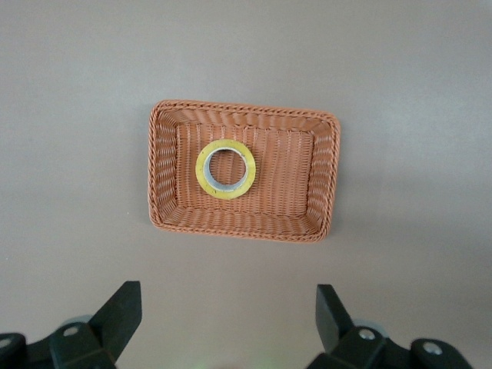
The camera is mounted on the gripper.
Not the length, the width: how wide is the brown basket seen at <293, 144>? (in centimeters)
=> 24.1 cm.
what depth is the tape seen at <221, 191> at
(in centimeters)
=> 56.7 cm.
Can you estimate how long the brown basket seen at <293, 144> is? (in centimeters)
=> 34.4 cm.
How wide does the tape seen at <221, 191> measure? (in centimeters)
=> 11.3 cm.
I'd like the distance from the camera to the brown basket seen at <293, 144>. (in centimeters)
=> 59.6 cm.
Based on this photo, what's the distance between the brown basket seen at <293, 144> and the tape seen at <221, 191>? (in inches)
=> 6.8 in.
